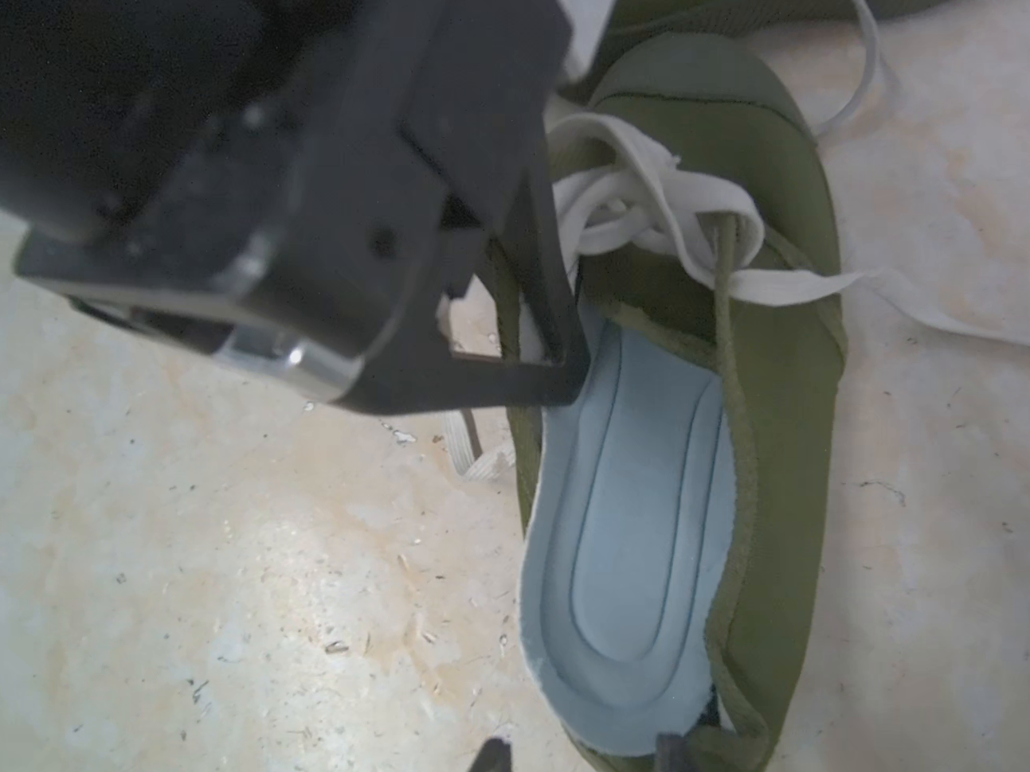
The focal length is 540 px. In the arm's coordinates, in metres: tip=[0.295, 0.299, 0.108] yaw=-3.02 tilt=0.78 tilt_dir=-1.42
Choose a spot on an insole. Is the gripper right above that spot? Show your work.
Insole: pixel (628, 537)
Spot straight below the gripper: (593, 710)
Offset right in the image ≈ 0.010 m
Offset up in the image ≈ 0.042 m
Image right, in the arm's axes = (cos(yaw), sin(yaw)) = (cos(-3.02), sin(-3.02)) = (-0.993, -0.121)
Image up, in the arm's axes = (-sin(yaw), cos(yaw)) = (0.121, -0.993)
Move = offset right · image right + offset up · image up = 0.010 · (-0.993, -0.121) + 0.042 · (0.121, -0.993) = (-0.005, -0.043) m
Goal = tip + move = (0.295, 0.299) + (-0.005, -0.043) = (0.290, 0.256) m
Length of the move = √((-0.005)² + (-0.043)²) = 0.043 m
Lined up (within 0.02 m)? 0.043 ≥ 0.02, so no
